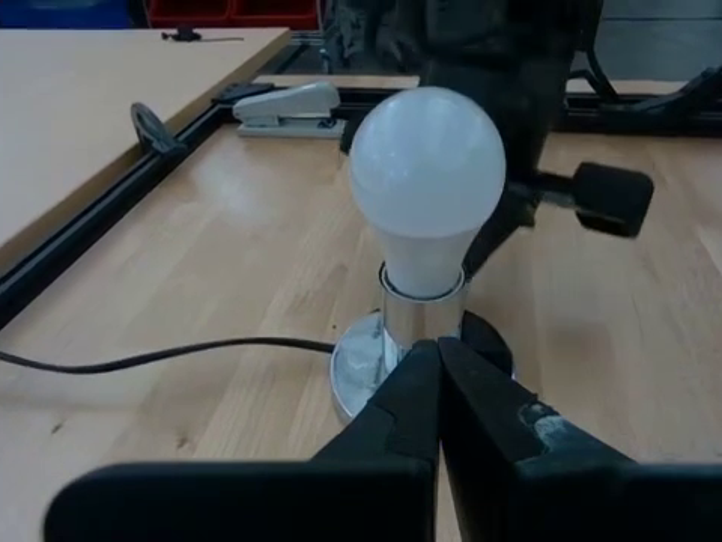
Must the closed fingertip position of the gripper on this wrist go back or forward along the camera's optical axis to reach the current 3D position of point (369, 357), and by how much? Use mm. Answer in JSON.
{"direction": "forward", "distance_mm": 158}

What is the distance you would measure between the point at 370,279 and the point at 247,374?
0.354 ft

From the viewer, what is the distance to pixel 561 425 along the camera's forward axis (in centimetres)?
6.5

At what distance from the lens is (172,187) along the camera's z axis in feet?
1.545

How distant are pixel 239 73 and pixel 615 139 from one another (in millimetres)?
559

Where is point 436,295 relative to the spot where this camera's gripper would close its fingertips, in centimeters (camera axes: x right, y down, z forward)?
(1.6, -0.9, 10.0)

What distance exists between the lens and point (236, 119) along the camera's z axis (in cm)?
58.8

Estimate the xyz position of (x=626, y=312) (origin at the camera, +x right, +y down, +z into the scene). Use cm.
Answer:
(16.9, 2.6, 29.9)

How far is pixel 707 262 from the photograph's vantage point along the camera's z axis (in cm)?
33.1

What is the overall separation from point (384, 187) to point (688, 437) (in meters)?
0.198

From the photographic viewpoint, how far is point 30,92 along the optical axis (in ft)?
2.361

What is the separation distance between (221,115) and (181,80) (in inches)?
8.07

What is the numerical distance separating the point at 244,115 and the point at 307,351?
35.2 cm

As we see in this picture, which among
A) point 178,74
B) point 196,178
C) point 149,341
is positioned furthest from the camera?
point 178,74

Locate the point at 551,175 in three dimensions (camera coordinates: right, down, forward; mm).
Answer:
(110, -55, 274)

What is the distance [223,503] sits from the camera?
0.118 feet

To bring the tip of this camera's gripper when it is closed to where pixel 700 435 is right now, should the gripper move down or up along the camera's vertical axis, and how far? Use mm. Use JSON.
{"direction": "down", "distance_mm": 62}

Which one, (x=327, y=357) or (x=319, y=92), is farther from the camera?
(x=319, y=92)

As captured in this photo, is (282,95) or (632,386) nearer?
(632,386)

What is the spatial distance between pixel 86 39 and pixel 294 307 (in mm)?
936

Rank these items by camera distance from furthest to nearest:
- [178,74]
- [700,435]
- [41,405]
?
1. [178,74]
2. [41,405]
3. [700,435]

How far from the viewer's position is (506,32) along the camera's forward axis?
0.230 metres

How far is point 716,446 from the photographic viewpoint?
22.4 cm

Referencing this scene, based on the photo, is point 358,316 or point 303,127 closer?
point 358,316

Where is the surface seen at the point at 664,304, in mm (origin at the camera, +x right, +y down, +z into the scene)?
(196, 22, 301)

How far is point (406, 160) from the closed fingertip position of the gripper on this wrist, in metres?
0.087

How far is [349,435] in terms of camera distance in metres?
0.064
